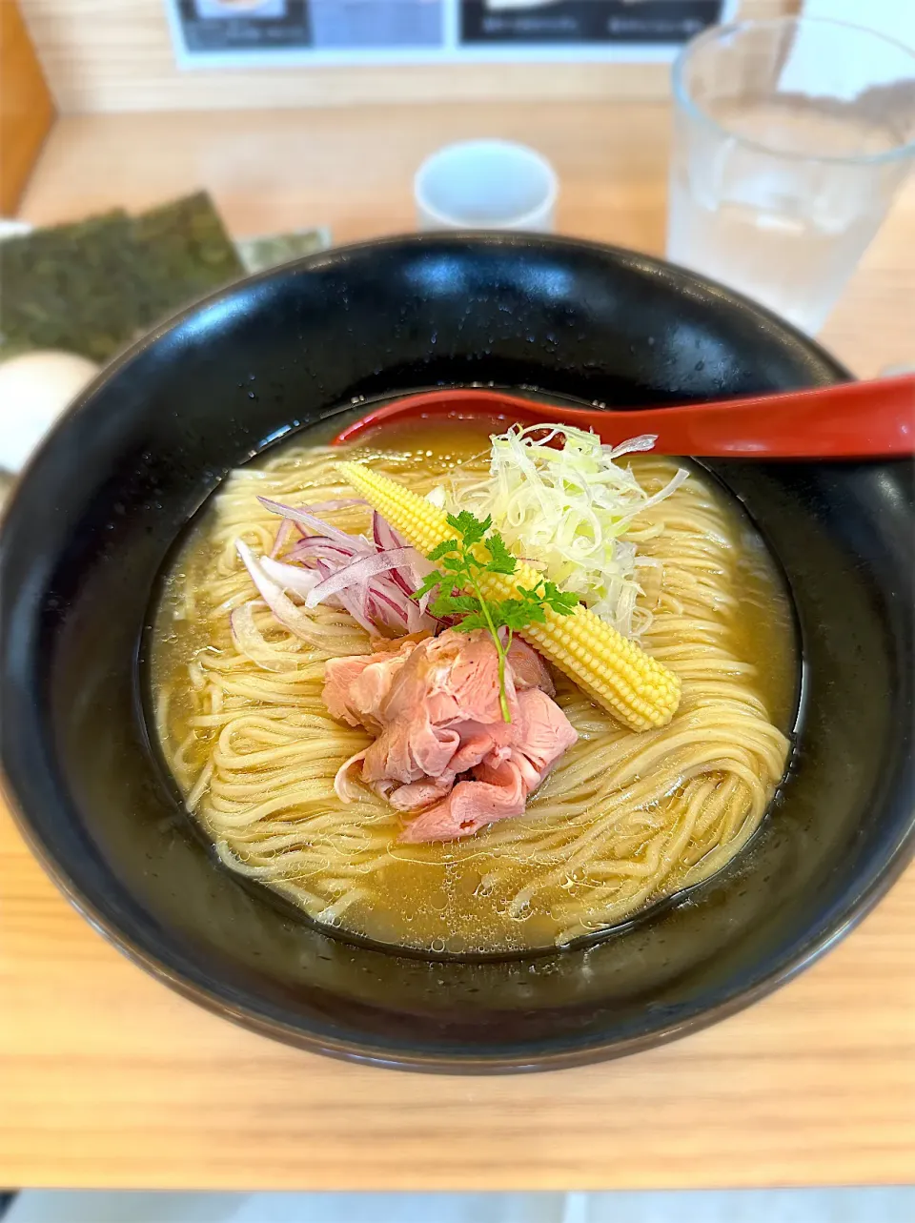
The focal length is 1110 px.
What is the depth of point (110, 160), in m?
0.423
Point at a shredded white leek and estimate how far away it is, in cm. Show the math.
Position in the image: (573, 513)
Edge pixels: (506, 435), (648, 622)
Size in the image = √((648 - 506)² + (622 - 435)²) = 235 px
Physical size ≈ 5.7 cm
Depth = focal length × physical size / size in the image = 1110 × 5.7 / 235 = 26.9 cm
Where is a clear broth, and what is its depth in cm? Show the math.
Position in the image: (435, 868)
Edge pixels: (165, 751), (797, 658)
Size in the image = √((797 - 165)² + (751 - 658)²) = 639 px
Physical size ≈ 15.4 cm
Depth = focal length × physical size / size in the image = 1110 × 15.4 / 639 = 26.8 cm
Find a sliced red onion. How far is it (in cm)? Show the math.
Position in the image: (358, 573)
Edge pixels: (305, 601), (411, 549)
Size in the image = √((411 - 305)² + (601 - 549)²) = 118 px
Physical size ≈ 2.8 cm
Depth = focal length × physical size / size in the image = 1110 × 2.8 / 118 = 26.3 cm
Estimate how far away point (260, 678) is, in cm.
27.5
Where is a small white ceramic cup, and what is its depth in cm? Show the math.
Position in the image: (486, 187)
Edge pixels: (414, 187), (558, 187)
Size in the image = 558 - 414 = 144 px
Physical size ≈ 4.6 cm
Depth = focal length × physical size / size in the image = 1110 × 4.6 / 144 = 35.5 cm
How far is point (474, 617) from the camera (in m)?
0.242
